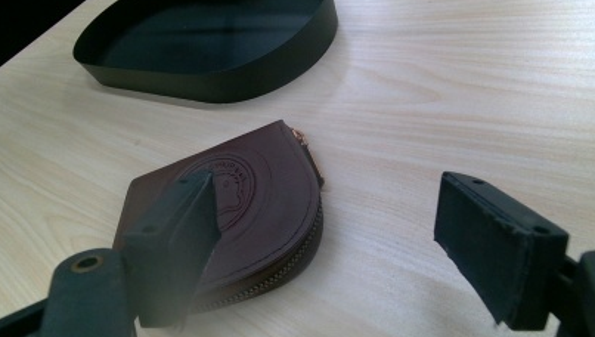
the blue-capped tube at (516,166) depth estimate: Not in this picture.
brown pouch position in the image: (242,207)
